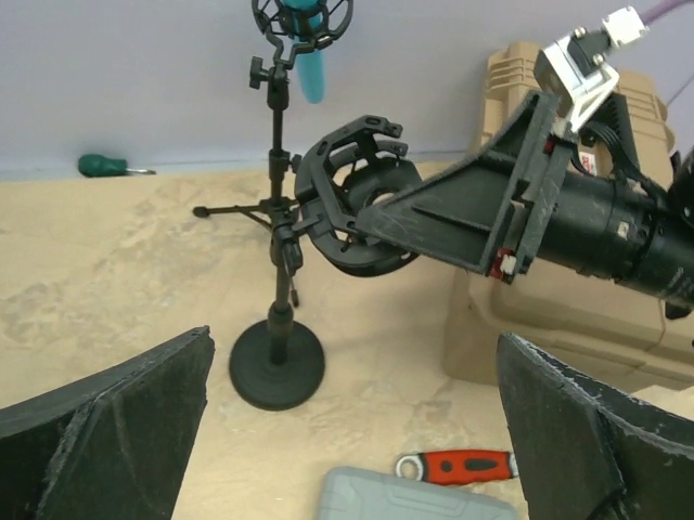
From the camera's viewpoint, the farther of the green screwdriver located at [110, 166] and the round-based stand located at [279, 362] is the green screwdriver.
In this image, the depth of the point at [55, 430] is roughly 76 millimetres.
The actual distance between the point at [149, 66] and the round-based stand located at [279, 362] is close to 386 millimetres.
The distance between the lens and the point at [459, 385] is 566 millimetres.
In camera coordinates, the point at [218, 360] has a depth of 547 millimetres.
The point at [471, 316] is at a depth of 425 millimetres.
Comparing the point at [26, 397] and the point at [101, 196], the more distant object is the point at [101, 196].
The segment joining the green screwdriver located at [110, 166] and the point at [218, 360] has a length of 328 millimetres.
